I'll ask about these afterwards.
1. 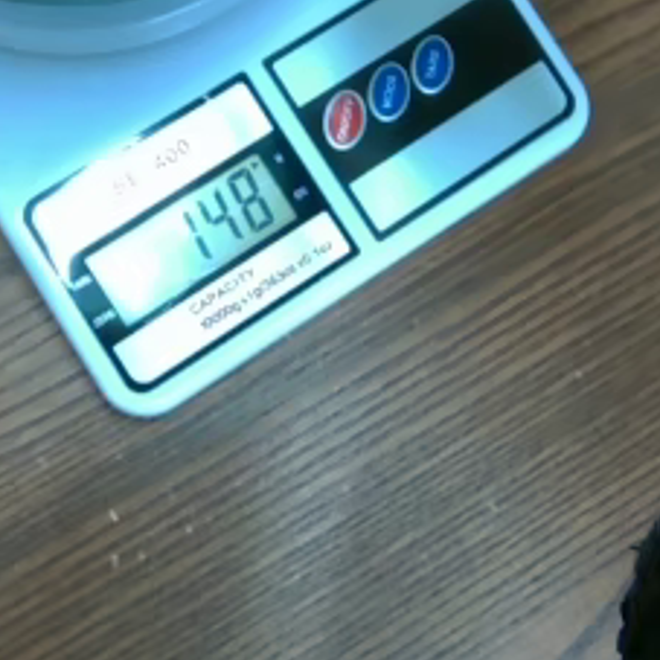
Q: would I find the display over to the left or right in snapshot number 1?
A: left
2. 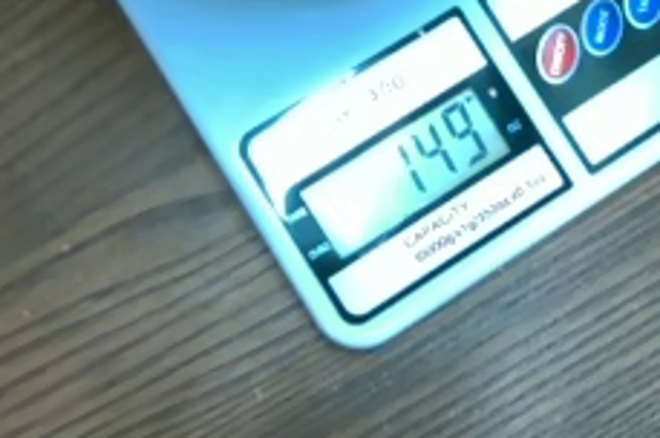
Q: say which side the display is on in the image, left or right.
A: right
